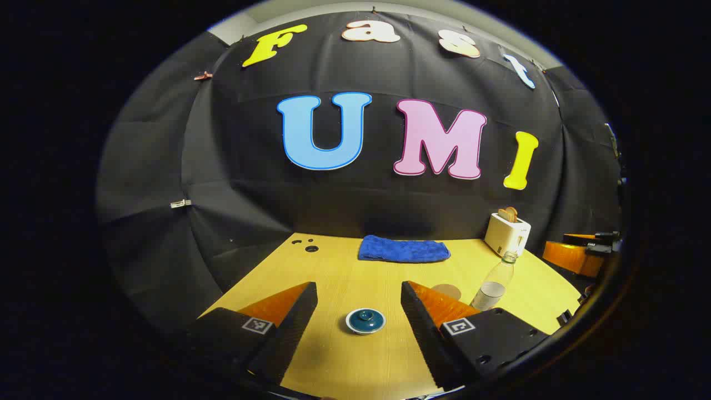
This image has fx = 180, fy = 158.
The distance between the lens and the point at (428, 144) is 0.562 metres.
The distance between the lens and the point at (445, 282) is 0.459 metres.
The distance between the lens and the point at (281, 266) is 0.540 metres.
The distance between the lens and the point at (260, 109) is 0.521 metres.
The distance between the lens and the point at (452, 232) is 0.724 metres.
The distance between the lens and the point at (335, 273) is 0.536 metres.
